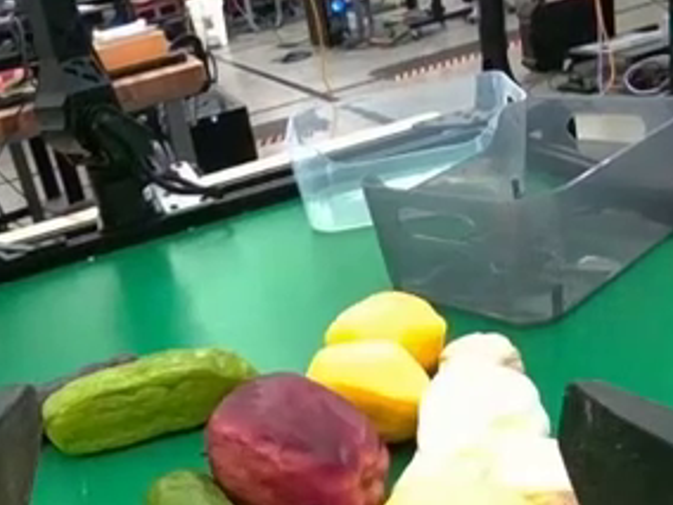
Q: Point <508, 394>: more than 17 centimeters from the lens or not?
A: yes
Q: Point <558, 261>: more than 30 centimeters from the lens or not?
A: yes
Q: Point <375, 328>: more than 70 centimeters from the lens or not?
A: no
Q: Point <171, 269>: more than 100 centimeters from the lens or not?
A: no
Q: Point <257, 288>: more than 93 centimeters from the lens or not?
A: no
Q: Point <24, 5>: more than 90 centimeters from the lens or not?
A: no
